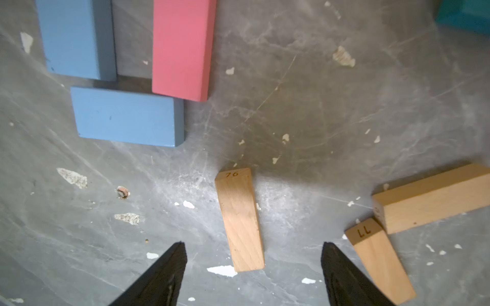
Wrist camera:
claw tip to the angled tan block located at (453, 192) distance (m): 0.143
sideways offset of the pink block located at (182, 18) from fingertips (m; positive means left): 0.037
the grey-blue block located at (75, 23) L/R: left
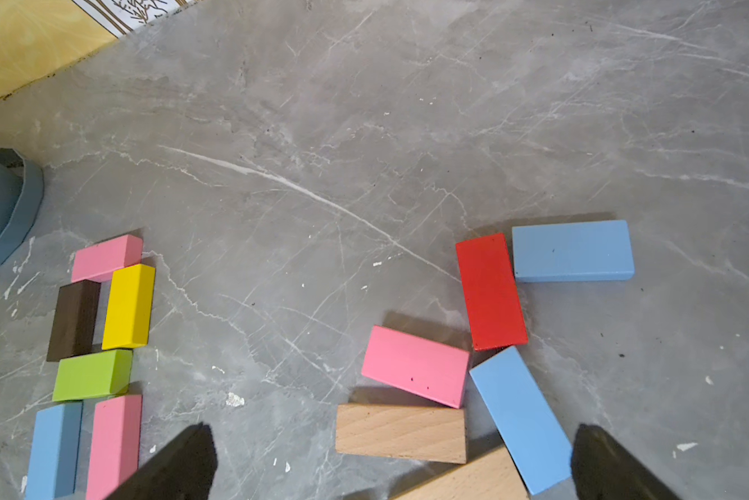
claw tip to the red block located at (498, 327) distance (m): 0.133
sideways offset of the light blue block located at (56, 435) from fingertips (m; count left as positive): 0.252
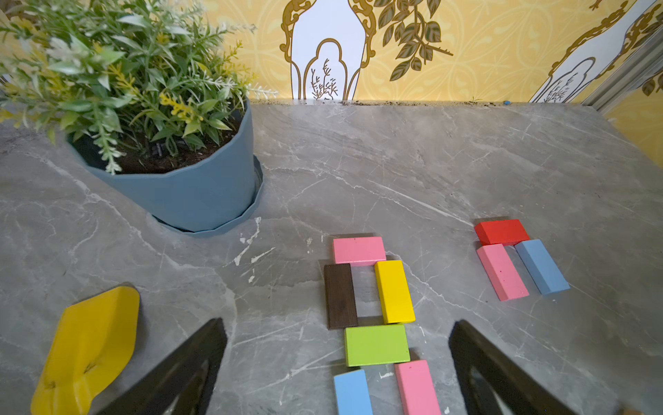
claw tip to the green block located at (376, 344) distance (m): 0.154
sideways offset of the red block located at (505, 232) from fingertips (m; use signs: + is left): -0.227
